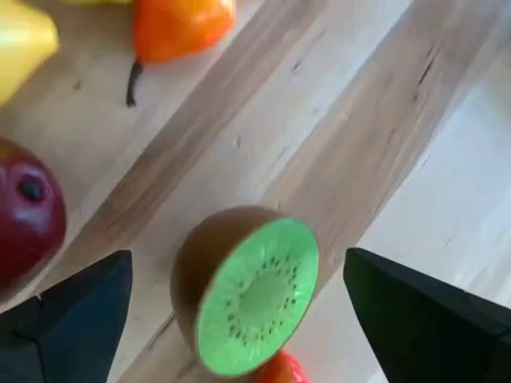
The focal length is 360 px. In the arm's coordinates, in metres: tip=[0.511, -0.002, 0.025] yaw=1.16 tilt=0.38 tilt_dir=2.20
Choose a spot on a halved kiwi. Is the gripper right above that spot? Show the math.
Halved kiwi: at (247, 290)
Where the gripper would land: (246, 261)
Offset right in the image ≈ -0.003 m
Offset up in the image ≈ -0.006 m
Image right, in the arm's axes = (cos(yaw), sin(yaw)) = (cos(1.16), sin(1.16)) = (0.399, 0.917)
Image up, in the arm's axes = (-sin(yaw), cos(yaw)) = (-0.917, 0.399)
Move = offset right × image right + offset up × image up = -0.003 × (0.399, 0.917) + (-0.006) × (-0.917, 0.399) = (0.004, -0.005) m
New position = tip + move = (0.511, -0.002) + (0.004, -0.005) = (0.515, -0.007) m
Distance to move = √(0.004² + (-0.005)²) = 0.006 m
Lined up (within 0.02 m)? 0.006 < 0.02, so yes
